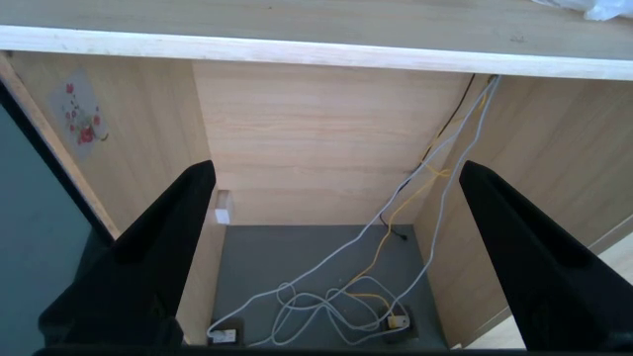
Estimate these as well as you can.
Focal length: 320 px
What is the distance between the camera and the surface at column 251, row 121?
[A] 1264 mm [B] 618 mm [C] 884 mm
[C] 884 mm
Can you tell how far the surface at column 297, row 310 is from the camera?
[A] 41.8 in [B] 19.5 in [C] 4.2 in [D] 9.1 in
[A] 41.8 in
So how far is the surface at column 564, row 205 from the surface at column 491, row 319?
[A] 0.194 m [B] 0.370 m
[B] 0.370 m
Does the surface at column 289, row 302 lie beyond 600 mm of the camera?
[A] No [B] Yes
[B] Yes
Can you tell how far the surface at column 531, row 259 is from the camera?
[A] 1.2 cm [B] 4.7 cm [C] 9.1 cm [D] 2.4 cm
[C] 9.1 cm
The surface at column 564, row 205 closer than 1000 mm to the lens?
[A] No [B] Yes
[B] Yes
